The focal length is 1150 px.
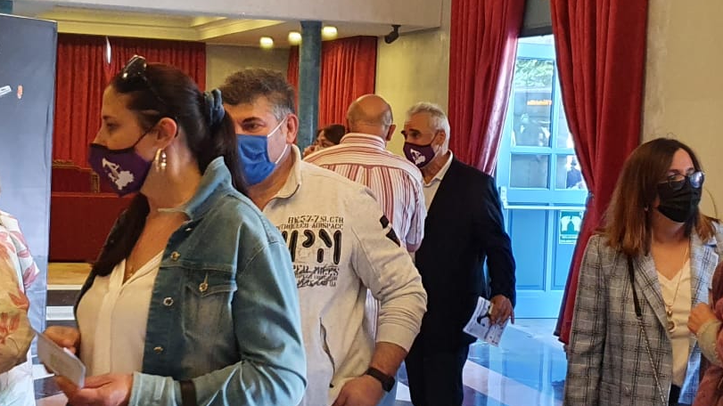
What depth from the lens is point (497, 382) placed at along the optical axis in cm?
721

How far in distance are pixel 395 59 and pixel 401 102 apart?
41cm

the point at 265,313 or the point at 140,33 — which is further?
the point at 140,33

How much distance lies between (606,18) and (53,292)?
568cm

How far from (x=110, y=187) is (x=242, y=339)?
355 millimetres

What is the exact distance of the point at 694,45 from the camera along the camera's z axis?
266 inches

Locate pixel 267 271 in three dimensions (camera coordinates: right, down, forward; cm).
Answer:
(-15, 11, 191)

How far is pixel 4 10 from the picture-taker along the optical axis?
940cm

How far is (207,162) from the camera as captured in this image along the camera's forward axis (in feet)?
6.60

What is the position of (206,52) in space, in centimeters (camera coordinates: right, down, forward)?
(-214, -208, 1594)

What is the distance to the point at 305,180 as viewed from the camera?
2.78m

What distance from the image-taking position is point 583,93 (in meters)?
7.56

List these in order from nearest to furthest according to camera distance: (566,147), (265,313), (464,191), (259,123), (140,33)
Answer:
(265,313)
(259,123)
(464,191)
(566,147)
(140,33)

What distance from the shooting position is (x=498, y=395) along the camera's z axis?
684 centimetres

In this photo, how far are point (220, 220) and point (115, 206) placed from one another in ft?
36.2

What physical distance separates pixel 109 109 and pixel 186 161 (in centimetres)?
16

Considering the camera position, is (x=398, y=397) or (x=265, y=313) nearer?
(x=265, y=313)

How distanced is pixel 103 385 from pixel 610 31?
19.6ft

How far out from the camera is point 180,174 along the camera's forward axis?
1.97 metres

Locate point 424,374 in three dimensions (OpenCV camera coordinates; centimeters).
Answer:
(24, 66, 444)

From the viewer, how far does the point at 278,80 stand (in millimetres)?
2845

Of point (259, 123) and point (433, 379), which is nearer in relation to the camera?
point (259, 123)

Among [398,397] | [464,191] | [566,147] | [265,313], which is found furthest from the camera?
[566,147]
